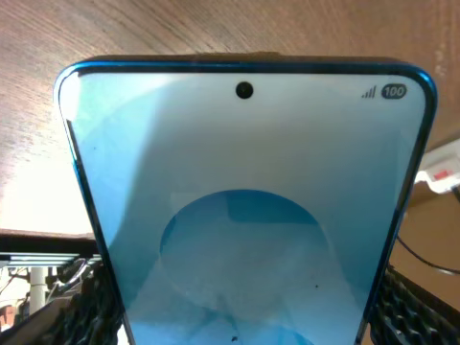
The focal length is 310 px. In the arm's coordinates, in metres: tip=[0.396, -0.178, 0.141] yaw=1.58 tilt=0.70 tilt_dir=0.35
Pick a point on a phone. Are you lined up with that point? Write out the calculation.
Phone: pixel (245, 159)
Going straight down, the gripper lands at: (244, 283)
Gap right in the picture: about 0.005 m
Gap up in the picture: about 0.042 m
Picture right, in the arm's axes = (cos(yaw), sin(yaw)) = (cos(1.58), sin(1.58)) = (-0.009, 1.000)
Picture up, in the arm's axes = (-sin(yaw), cos(yaw)) = (-1.000, -0.009)
Move = gap right * picture right + gap up * picture up = 0.005 * (-0.009, 1.000) + 0.042 * (-1.000, -0.009) = (-0.042, 0.005) m
New position = tip + move = (0.396, -0.178) + (-0.042, 0.005) = (0.354, -0.173) m
Distance to move = sqrt((-0.042)^2 + 0.005^2) = 0.042 m
Lined up (within 0.02 m)? 0.042 >= 0.02, so no
